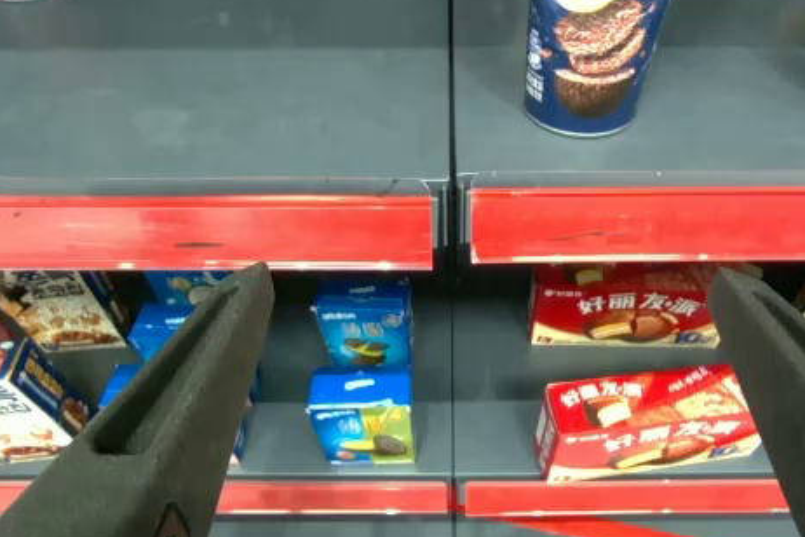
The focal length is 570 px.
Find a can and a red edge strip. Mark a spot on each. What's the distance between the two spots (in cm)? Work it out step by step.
Can: pixel (593, 23), depth: about 25.0 cm
Red edge strip: pixel (703, 222), depth: about 27.7 cm
Gap in the image plane: about 10.3 cm
Depth gap = 27.7 - 25.0 = 2.7 cm
Distance = sqrt(gap in the image plane^2 + depth gap^2) = sqrt(10.3^2 + 2.7^2) = 10.6 cm
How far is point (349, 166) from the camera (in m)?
0.28
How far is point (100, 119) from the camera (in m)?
0.31
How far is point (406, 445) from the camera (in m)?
0.51
